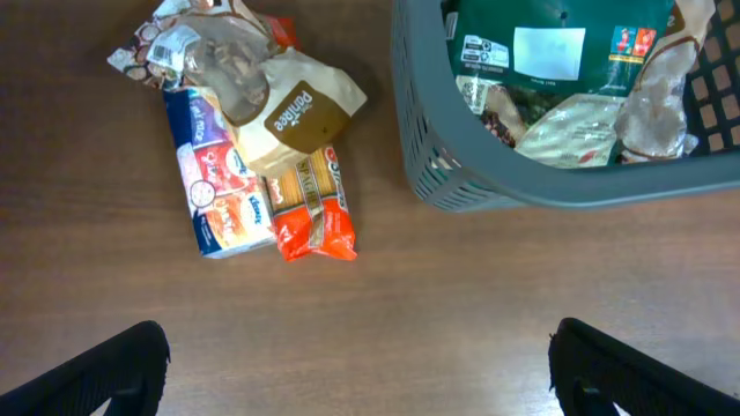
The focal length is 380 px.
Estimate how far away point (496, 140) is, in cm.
16.3
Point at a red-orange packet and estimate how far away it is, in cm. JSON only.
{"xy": [315, 230], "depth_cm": 38.2}
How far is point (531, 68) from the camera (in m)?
0.34
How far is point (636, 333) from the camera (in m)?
0.43
